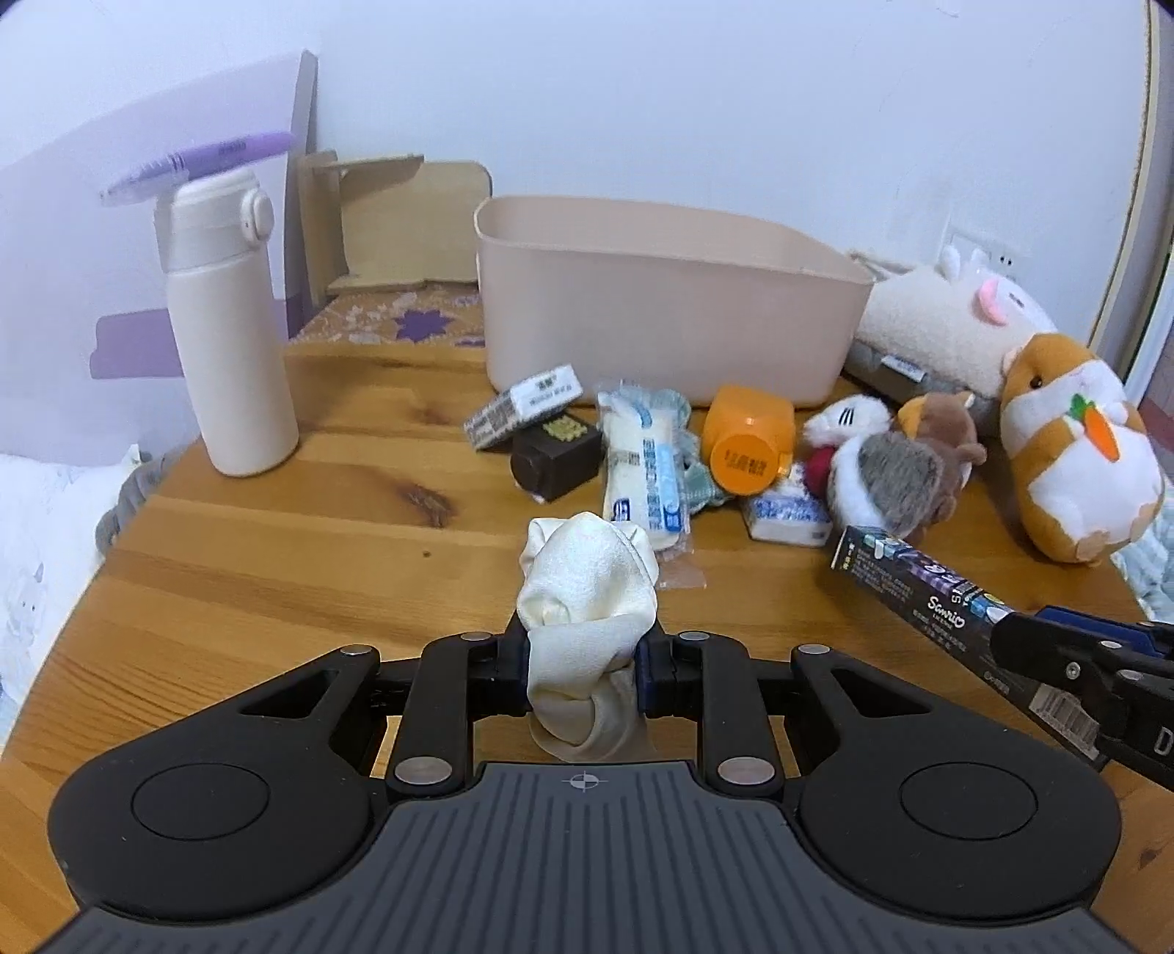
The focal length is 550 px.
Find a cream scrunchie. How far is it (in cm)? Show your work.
Pixel: (584, 595)
Edges: (527, 636), (641, 638)
Size in pixels = sqrt((641 - 527)**2 + (638 - 636)**2) = 114 px
Physical size ~ 2.5 cm
Depth = focal length * physical size / size in pixels = 550 * 2.5 / 114 = 12.1 cm
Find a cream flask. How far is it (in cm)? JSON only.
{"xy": [228, 331], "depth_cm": 24.4}
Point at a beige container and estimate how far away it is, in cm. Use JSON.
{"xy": [661, 316], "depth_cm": 34.0}
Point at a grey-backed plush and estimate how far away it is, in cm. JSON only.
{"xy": [892, 485], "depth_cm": 24.4}
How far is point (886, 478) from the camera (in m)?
0.25
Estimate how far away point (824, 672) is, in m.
0.09
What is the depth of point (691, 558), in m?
0.28
